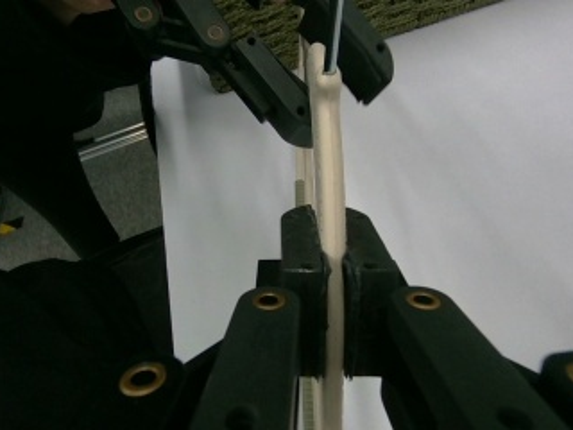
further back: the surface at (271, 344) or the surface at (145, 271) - the surface at (145, 271)
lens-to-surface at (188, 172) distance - 296 mm
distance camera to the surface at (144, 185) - 1274 mm
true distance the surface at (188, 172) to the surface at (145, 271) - 117 mm
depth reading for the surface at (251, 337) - 62 mm
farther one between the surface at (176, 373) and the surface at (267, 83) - the surface at (267, 83)
